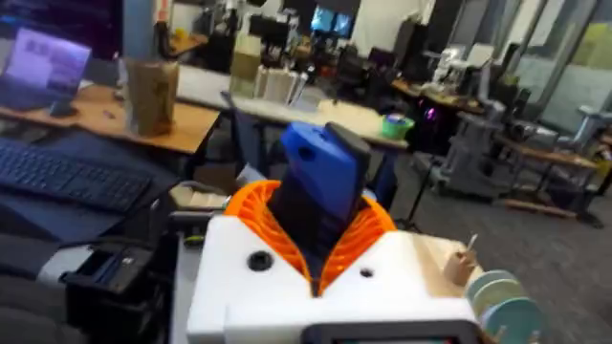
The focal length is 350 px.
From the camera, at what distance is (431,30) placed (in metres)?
5.18

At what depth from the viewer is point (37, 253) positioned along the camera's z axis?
0.35m

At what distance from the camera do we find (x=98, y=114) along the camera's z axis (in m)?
1.48

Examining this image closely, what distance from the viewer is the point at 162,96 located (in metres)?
1.38

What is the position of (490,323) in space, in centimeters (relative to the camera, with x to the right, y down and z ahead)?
(32.1, 28.0, 62.3)

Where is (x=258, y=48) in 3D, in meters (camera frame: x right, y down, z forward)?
(-0.363, -0.835, 2.461)

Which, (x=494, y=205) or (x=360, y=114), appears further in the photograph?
(x=494, y=205)

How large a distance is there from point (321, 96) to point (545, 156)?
7.361 feet

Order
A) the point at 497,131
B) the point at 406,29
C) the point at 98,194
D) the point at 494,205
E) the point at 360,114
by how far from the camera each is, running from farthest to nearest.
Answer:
the point at 406,29 > the point at 494,205 > the point at 497,131 > the point at 360,114 > the point at 98,194

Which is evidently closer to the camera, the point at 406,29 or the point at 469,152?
the point at 469,152

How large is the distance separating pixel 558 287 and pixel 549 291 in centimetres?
16.2

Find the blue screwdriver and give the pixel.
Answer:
[320,182]

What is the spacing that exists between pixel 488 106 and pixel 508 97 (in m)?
0.23

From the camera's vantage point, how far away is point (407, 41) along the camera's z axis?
5.23m

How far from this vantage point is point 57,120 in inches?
52.63

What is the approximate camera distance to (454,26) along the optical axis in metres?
5.23

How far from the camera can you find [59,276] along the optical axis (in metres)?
0.33

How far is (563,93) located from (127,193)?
518.7cm
